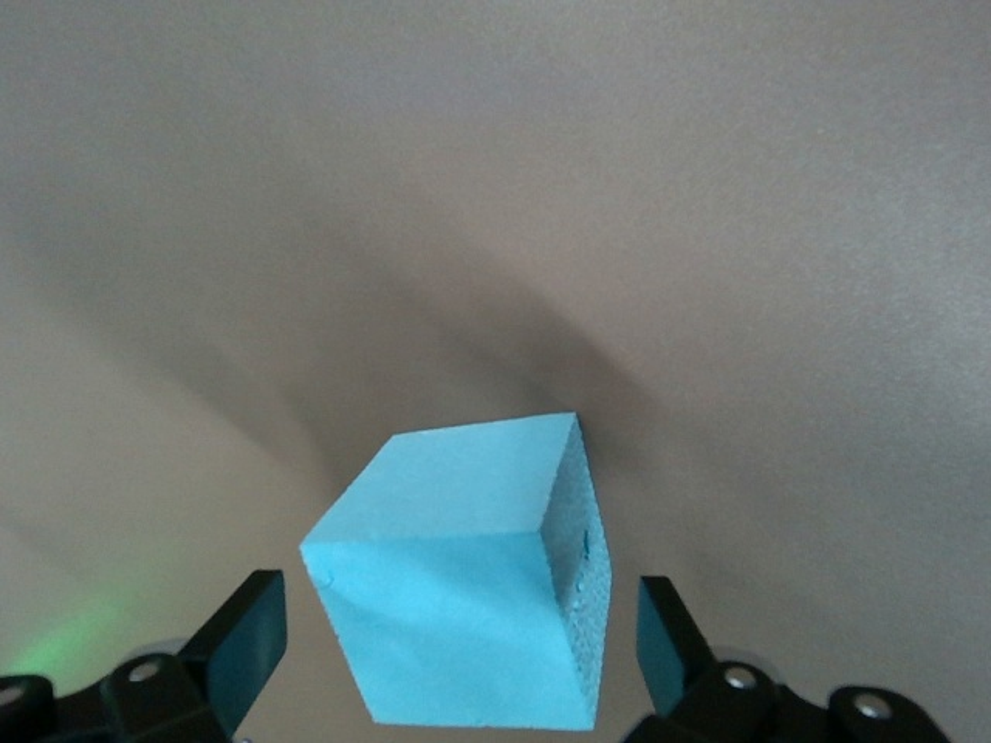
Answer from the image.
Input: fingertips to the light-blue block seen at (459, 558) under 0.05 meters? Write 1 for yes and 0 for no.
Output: 1
